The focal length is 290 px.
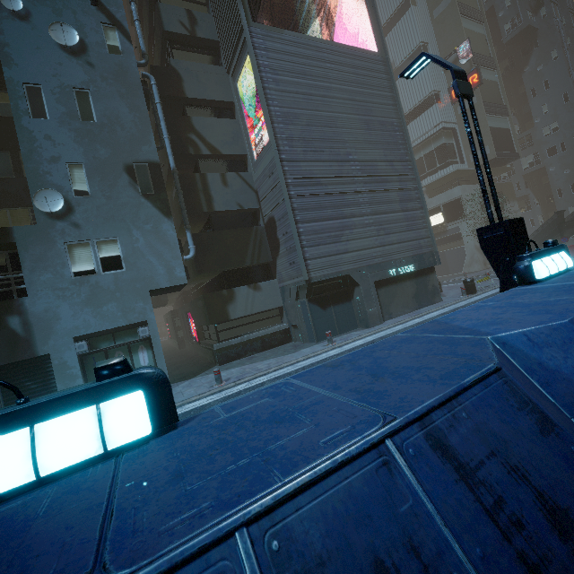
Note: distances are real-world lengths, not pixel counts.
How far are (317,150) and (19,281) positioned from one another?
13.5 m

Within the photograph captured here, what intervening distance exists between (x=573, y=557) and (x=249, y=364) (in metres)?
11.9

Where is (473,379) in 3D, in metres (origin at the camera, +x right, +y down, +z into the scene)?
(1.00, 0.50, 1.54)

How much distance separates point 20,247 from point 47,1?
32.0ft

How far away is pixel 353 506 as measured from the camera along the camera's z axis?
1029 millimetres

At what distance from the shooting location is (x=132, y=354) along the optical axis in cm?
1116

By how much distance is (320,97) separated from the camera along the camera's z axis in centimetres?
1460

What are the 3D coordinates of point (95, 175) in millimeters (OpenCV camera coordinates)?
(-7381, -4304, 11062)

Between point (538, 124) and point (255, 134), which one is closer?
point (255, 134)

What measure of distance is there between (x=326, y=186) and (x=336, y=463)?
14.2m

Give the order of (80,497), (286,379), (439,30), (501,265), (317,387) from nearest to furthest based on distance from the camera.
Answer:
1. (80,497)
2. (317,387)
3. (286,379)
4. (501,265)
5. (439,30)

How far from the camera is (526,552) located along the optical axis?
1044 mm

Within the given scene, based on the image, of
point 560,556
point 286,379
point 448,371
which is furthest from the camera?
point 286,379

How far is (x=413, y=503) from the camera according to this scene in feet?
3.52

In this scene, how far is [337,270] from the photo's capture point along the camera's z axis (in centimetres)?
1372

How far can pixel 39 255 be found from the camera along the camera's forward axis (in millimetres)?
10000

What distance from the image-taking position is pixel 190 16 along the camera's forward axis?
15.3 m

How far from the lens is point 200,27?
15.4 meters

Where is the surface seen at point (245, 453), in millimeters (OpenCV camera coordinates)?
(-192, 765, 1319)

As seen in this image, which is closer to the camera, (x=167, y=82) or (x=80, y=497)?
(x=80, y=497)

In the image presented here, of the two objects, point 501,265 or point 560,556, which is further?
point 501,265

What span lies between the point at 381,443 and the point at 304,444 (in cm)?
33

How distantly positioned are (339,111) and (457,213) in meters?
26.2
